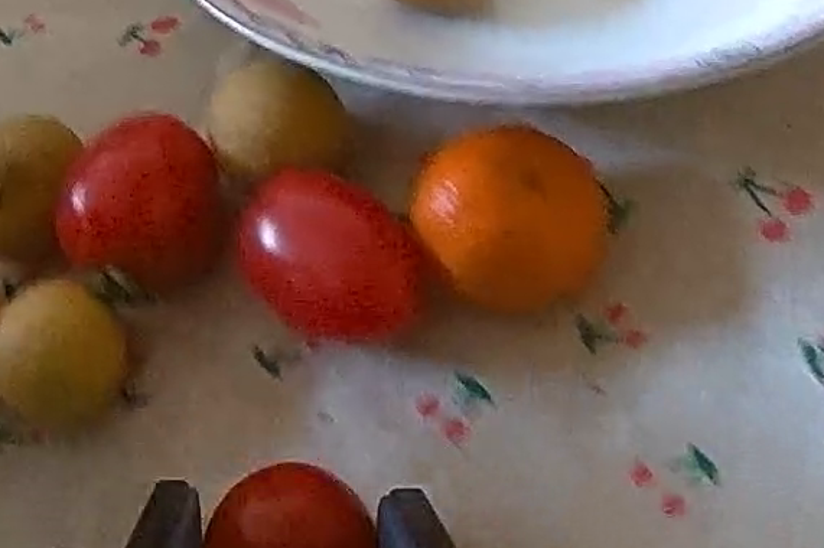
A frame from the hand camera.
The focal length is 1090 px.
**Question:** If the image is turned a quarter turn clockwise, does the small orange at x=507, y=206 end up higher or lower than the small red tomato at x=331, y=258?
**Answer:** lower

**Question:** From the camera's viewpoint, should the small orange at x=507, y=206 be moved right or left to close the sideways gap to the small red tomato at x=331, y=258?
**Answer:** left

